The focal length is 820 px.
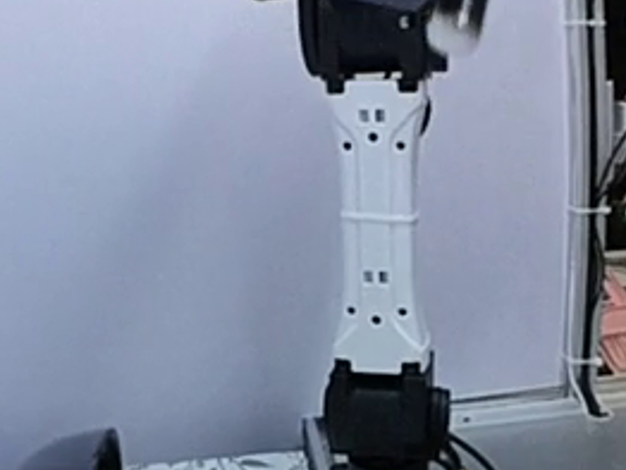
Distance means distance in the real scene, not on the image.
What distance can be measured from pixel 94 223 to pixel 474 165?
0.366 metres

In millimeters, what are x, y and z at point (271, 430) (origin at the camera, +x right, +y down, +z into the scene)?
(-41, 199, 810)

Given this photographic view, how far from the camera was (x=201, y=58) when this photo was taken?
0.729m

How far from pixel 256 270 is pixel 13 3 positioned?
1.121 ft

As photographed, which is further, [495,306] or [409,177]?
[495,306]

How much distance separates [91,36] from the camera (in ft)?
2.338

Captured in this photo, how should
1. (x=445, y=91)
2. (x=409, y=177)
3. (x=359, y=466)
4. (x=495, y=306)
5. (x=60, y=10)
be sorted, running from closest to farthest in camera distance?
(x=409, y=177) < (x=359, y=466) < (x=60, y=10) < (x=445, y=91) < (x=495, y=306)

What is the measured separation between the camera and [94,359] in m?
0.773

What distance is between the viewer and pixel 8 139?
0.721 m

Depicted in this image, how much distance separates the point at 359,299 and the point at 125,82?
334 millimetres

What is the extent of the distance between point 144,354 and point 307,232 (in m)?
0.198

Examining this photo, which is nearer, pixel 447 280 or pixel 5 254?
pixel 5 254

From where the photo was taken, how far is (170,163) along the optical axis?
2.443 feet

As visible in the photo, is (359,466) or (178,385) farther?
(178,385)

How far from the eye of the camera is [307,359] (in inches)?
31.51

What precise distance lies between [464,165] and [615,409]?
0.292m

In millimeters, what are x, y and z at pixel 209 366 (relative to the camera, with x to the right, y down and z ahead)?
(-102, 129, 789)

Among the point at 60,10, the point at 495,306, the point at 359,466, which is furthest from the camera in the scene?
the point at 495,306

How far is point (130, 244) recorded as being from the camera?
75.5cm

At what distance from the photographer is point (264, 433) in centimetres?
81.0

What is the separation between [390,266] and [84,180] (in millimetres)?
347

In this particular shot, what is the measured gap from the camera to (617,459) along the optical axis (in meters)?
0.689

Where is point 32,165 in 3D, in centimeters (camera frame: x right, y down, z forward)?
(-26.0, -6.8, 72.8)
